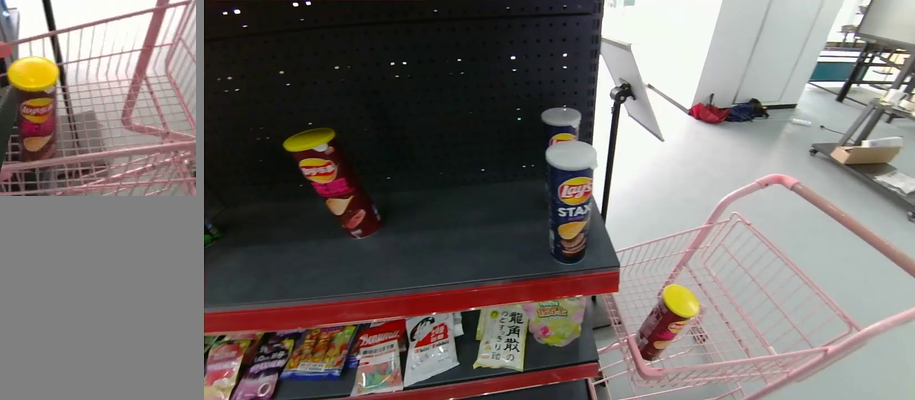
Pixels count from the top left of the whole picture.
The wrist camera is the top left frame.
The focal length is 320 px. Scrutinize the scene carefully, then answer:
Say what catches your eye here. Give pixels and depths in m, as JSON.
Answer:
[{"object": "maroon cart can", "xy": [35, 108], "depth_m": 0.454}]

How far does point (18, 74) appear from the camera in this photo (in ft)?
1.441

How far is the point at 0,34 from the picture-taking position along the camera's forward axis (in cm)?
76.2

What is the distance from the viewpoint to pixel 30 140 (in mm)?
500

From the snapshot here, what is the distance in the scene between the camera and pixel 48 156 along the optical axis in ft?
1.763
